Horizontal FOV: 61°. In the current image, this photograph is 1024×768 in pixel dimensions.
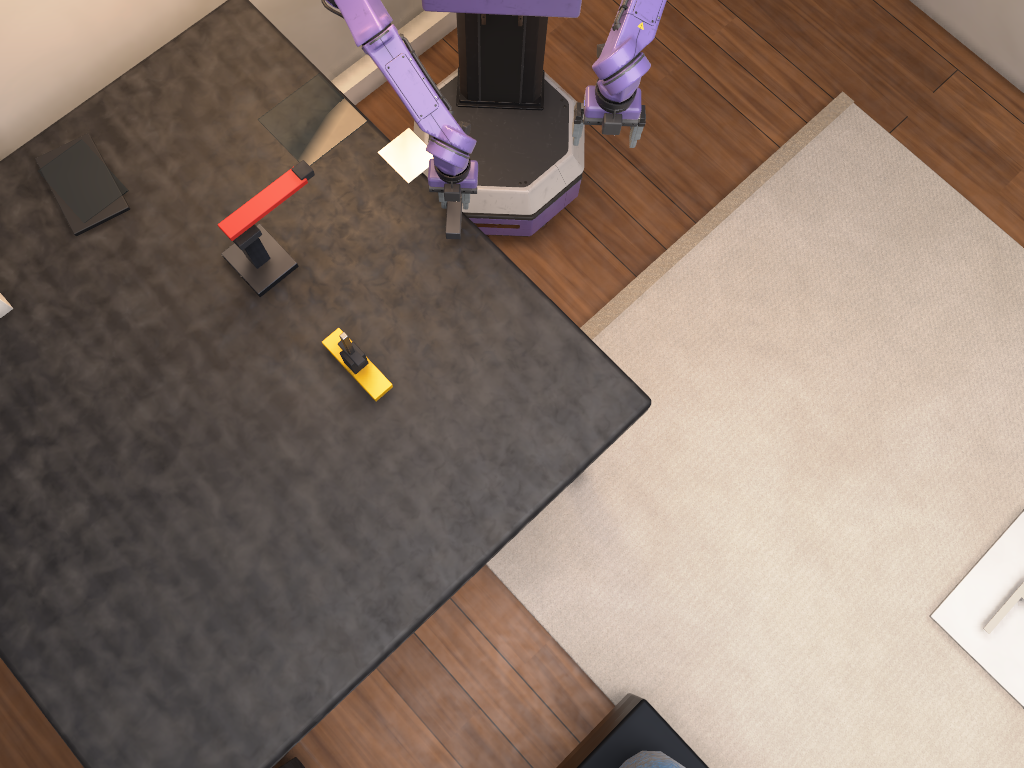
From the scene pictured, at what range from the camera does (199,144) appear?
183.7cm

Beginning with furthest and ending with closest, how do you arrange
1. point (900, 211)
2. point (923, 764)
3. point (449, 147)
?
point (900, 211), point (923, 764), point (449, 147)

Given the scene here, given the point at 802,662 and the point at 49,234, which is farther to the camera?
the point at 802,662

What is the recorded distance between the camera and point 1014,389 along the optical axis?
8.347 feet

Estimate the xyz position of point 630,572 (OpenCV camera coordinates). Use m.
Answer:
(0.322, 0.512, 2.370)

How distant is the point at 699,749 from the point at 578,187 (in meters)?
1.58

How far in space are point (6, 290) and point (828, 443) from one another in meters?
2.08

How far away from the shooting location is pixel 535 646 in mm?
2324

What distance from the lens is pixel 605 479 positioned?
2.44m

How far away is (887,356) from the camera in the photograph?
2.56 m

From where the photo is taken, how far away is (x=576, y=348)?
5.691ft

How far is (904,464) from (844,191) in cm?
86.2

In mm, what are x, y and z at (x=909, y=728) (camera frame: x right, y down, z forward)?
(1038, 900, 2280)

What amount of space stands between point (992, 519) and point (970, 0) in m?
1.63

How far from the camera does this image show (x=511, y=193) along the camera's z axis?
7.950ft

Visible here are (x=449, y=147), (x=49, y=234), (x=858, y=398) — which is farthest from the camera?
(x=858, y=398)

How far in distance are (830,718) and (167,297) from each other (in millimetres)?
1923

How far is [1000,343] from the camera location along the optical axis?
258.2 cm

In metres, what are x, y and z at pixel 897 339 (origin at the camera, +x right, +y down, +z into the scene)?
(1.139, -0.131, 2.577)

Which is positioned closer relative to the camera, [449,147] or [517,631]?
[449,147]

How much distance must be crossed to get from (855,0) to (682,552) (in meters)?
1.95

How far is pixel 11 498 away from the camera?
63.93 inches

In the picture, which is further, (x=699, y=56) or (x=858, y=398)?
(x=699, y=56)
